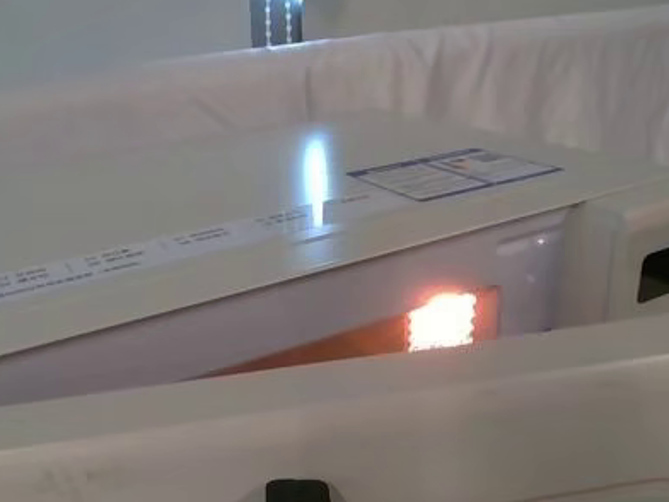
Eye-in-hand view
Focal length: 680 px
By my estimate, the point at (203,40) is 74.6 centimeters from the camera.
Measured from the camera, the point at (244,188) is 35.4 centimeters away.
The estimated depth of the point at (403,55) from the camera is 61.5 centimeters.
As for the point at (635,127) and the point at (485,94), the farther away is the point at (635,127).
